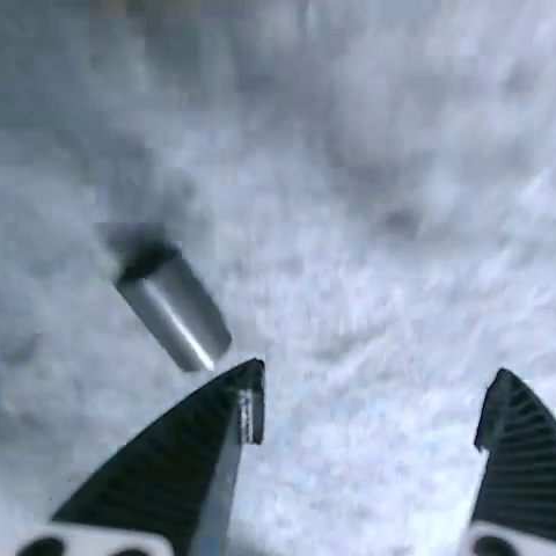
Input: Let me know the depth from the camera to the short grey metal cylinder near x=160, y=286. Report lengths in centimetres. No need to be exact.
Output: About 14 centimeters
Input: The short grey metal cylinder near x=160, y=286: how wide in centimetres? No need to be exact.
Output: About 2 centimeters
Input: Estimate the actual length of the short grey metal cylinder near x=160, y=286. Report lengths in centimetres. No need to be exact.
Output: About 4 centimeters
